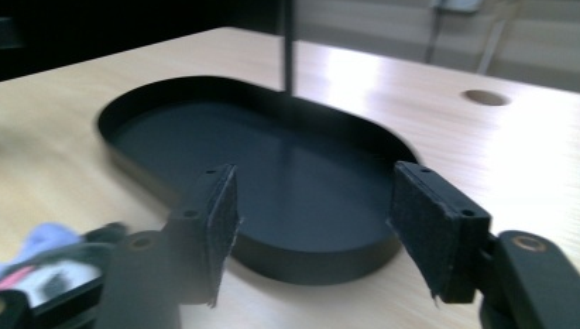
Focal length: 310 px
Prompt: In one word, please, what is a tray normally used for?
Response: Holding

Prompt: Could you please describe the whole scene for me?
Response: A dark tray with rounded ends and a raised rim sits on a light wood-coloured surface, with a thin dark upright post at its far side. Two dark gripper fingers reach in from the bottom of the view, and some colourful, soft-looking items are partly visible at the lower left. The picture is a little blurry, and a round hole can be seen in the surface at the upper right.

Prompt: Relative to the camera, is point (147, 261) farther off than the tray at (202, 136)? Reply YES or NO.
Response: NO

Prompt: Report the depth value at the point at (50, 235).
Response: 14.7cm

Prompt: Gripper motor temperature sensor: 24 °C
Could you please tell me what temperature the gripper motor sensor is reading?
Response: The gripper motor temperature sensor reads 24 °C.

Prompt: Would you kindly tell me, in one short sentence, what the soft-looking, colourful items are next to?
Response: They are next to the left gripper finger.

